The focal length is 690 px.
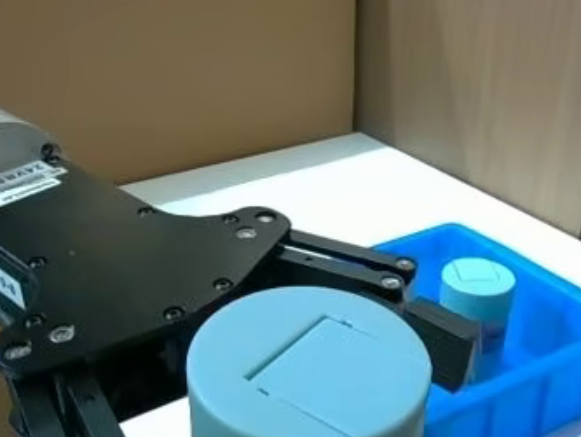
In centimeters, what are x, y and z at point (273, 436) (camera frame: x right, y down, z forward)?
(-0.3, 3.6, 11.3)

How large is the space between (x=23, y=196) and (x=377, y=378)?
126 mm

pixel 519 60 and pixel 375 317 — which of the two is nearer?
pixel 375 317

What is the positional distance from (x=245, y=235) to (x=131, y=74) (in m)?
0.636

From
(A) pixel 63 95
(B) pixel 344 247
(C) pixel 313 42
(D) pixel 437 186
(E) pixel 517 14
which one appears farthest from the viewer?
(C) pixel 313 42

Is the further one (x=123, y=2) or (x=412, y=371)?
(x=123, y=2)

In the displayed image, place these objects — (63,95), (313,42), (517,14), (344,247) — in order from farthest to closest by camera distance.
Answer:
(313,42) → (63,95) → (517,14) → (344,247)

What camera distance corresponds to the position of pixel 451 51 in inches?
31.13

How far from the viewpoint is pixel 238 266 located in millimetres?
174

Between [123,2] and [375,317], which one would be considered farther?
[123,2]

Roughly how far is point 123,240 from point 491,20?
25.21 inches

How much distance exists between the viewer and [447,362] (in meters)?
0.166

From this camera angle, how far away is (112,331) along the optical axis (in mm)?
150

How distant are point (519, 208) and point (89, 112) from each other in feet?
1.600

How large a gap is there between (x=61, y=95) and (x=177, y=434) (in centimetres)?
43.8

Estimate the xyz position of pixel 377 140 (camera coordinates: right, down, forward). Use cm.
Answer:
(11.9, -10.5, 94.7)

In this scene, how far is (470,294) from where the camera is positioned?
0.454m

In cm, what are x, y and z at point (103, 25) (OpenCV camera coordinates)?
(-19.9, -20.5, 74.2)

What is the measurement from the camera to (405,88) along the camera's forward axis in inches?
34.50

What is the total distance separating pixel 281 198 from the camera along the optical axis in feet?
2.599

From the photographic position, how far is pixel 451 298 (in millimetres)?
464

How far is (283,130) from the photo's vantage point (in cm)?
92.0

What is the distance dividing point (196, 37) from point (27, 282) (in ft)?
2.207
